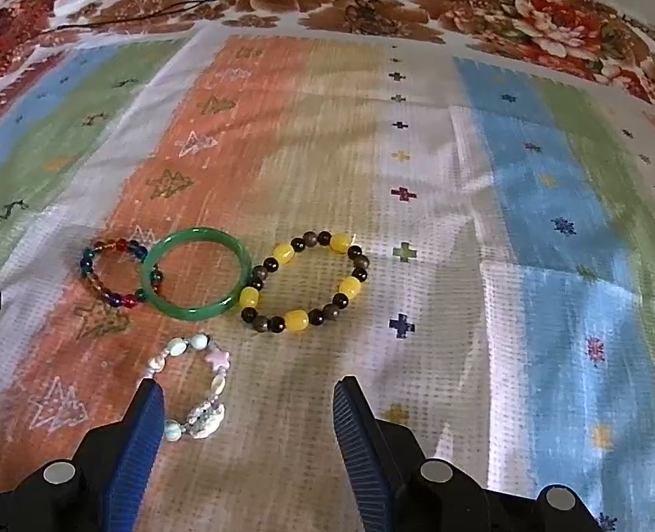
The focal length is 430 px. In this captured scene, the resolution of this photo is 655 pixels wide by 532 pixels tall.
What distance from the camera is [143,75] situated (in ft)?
1.581

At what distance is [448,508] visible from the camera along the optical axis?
6.6 centimetres

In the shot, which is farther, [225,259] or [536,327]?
[225,259]

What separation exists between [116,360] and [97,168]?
21.5 centimetres

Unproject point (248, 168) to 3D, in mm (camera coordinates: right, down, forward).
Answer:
(-65, -83, 354)

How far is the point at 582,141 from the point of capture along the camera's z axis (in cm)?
42.6

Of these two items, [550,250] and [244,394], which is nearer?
[244,394]

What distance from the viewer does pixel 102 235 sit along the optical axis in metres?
0.300

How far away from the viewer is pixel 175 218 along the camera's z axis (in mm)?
315

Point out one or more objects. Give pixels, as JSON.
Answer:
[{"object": "green bangle", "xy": [196, 271]}, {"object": "multicoloured bead bracelet", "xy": [110, 271]}, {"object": "yellow-and-brown bead bracelet", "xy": [306, 283]}, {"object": "pale shell bracelet", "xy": [198, 385]}]

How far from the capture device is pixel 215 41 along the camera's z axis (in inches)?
21.50

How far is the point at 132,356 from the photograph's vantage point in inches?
9.29

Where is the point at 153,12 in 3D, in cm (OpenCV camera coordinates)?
(-30.2, -48.3, 65.8)

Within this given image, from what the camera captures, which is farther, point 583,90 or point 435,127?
point 583,90

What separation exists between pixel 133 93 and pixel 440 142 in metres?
0.352

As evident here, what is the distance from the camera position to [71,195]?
1.082 ft

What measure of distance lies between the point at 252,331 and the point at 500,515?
201mm

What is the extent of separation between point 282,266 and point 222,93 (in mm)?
263
